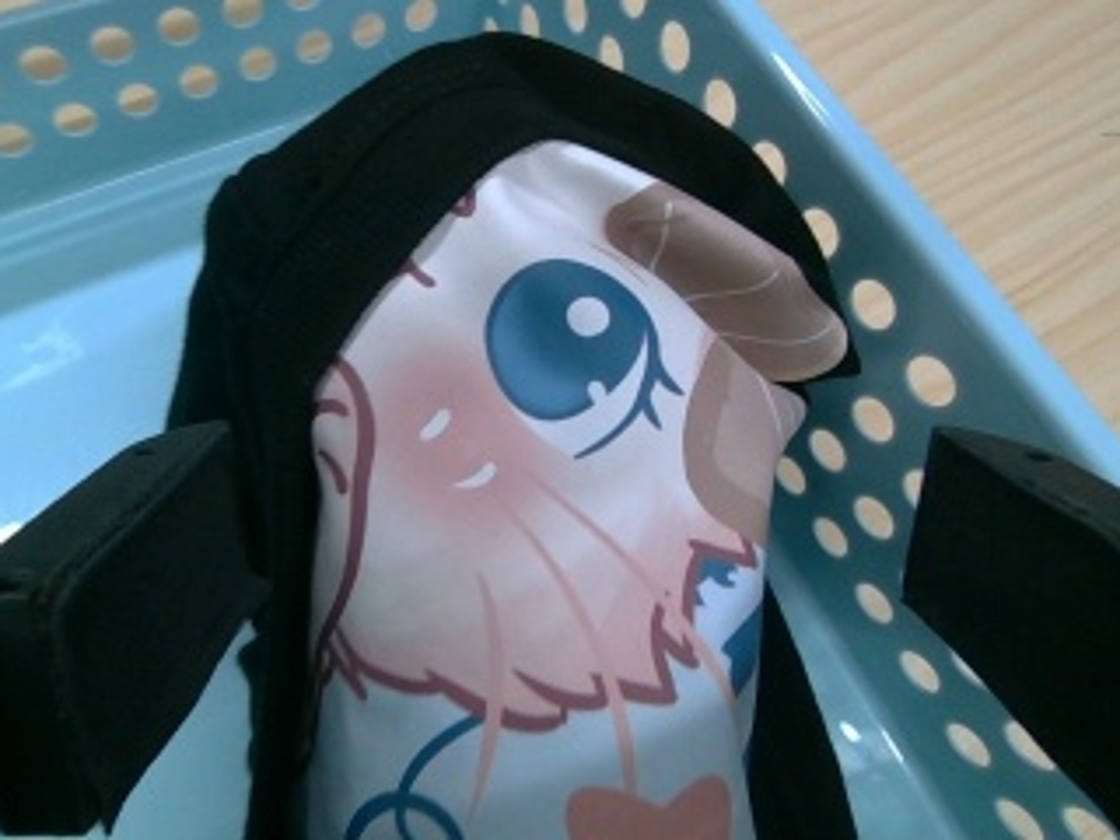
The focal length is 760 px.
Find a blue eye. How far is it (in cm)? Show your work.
Pixel: (568, 327)
Edge pixels: (537, 262), (612, 440)
Size in pixels = √((612 − 537)² + (440 − 262)²) = 193 px
True size ≈ 2.4 cm
Depth = focal length × true size ÷ size in pixels = 760 × 2.4 ÷ 193 = 9.5 cm
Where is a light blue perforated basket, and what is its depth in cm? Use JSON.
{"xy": [1, 152], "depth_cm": 17.7}
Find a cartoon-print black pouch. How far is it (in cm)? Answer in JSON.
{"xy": [512, 323], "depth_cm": 9.6}
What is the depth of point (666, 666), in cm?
8.5
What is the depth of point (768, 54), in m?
0.124
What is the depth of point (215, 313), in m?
0.110
